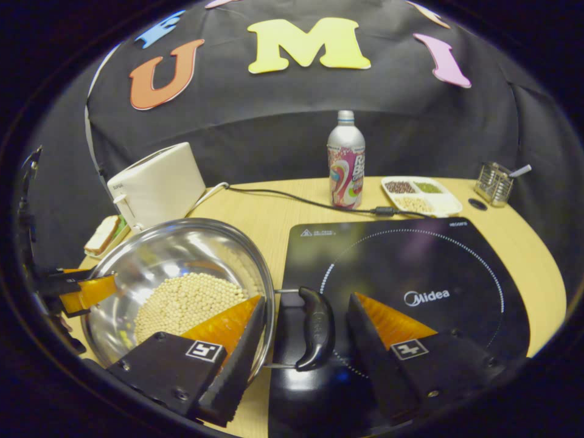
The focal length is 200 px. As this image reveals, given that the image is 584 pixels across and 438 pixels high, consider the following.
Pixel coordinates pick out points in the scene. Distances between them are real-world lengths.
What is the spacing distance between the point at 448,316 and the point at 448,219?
17.2 centimetres

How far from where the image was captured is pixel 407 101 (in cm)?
39.2

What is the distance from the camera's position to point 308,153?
0.537 m

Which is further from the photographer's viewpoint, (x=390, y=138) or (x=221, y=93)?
(x=390, y=138)

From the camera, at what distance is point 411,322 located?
8.3 centimetres

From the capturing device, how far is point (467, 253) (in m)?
0.160

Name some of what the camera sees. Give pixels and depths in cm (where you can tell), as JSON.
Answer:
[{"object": "black cable", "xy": [302, 201]}, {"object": "induction cooktop", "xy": [418, 286], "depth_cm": 14.8}, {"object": "sectioned dish", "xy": [418, 193], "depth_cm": 34.5}, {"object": "bottle", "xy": [346, 160], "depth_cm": 29.7}, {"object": "wire holder", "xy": [494, 182]}]

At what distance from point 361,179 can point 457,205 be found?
0.220m

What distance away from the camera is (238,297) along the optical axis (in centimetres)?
18.9

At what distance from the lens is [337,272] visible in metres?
0.183

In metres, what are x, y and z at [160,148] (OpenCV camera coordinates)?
(-0.414, -0.251, 0.464)

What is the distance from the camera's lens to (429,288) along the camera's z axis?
14.1 cm

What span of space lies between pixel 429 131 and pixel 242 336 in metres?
0.692

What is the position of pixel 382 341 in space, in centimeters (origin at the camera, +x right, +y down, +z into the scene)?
(4.5, 7.1, 7.2)

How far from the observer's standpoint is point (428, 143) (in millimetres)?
462

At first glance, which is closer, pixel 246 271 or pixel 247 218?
pixel 246 271

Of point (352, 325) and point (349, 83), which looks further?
point (349, 83)

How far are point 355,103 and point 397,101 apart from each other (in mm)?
132
